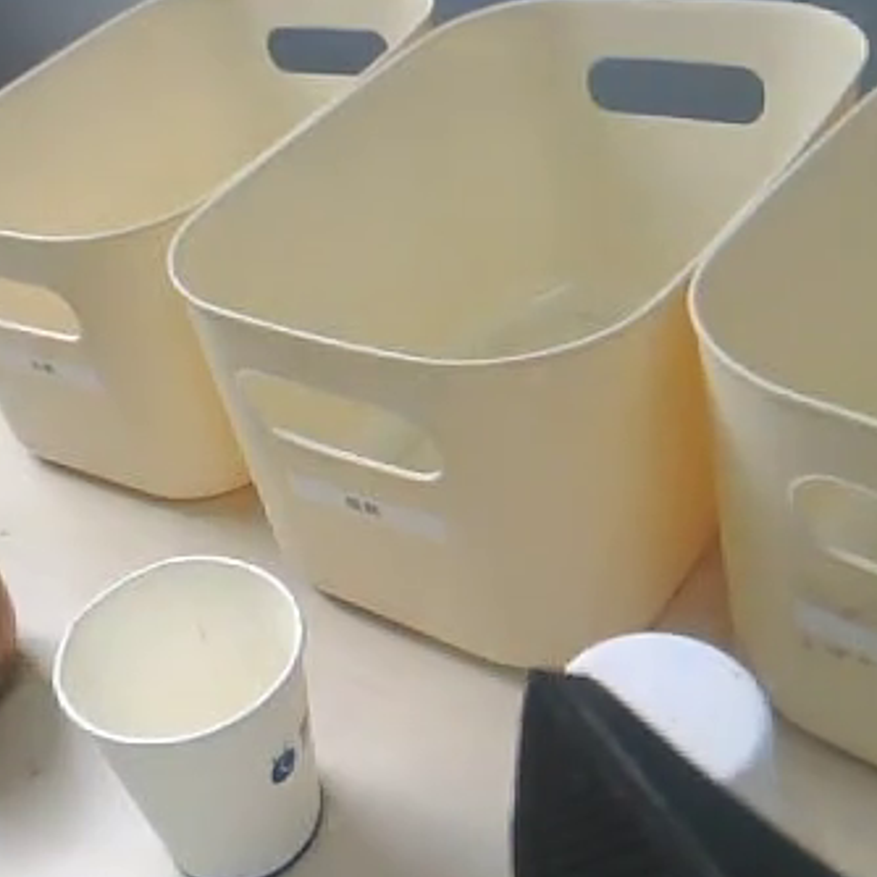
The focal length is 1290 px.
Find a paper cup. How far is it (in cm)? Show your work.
Position in the image: (179, 668)
Edges: (124, 580), (313, 835)
Apparent span = sqrt((313 - 124)^2 + (835 - 580)^2) = 317 px
Real span: about 10.0 cm
Depth = focal length * real span / apparent span = 1290 * 10.0 / 317 = 40.7 cm
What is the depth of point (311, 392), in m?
0.429
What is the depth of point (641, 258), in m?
0.585
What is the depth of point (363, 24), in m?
0.636
